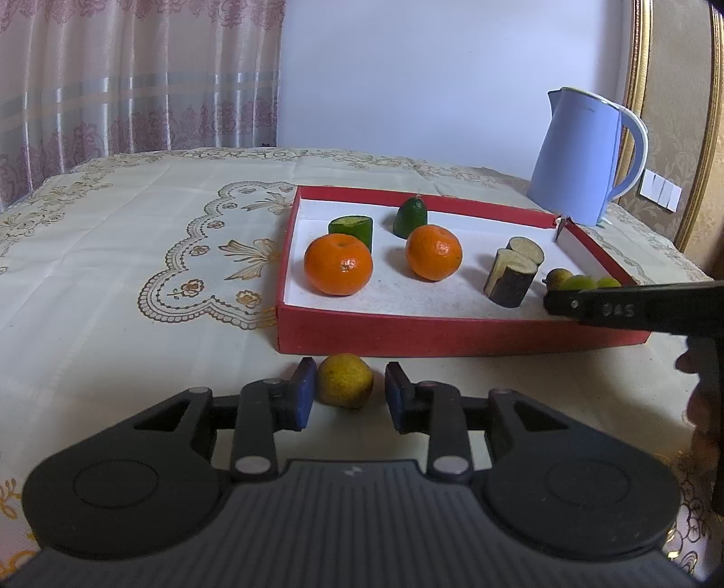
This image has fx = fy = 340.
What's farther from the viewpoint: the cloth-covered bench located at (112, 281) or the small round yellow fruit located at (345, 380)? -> cloth-covered bench
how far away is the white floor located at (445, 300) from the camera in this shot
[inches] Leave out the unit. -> 9.2
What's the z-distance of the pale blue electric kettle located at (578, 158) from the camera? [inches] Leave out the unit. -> 17.1
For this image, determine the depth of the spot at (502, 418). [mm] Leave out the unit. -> 76
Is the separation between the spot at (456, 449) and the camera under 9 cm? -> Yes.
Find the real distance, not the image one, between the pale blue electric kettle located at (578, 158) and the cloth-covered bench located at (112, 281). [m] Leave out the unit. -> 0.631
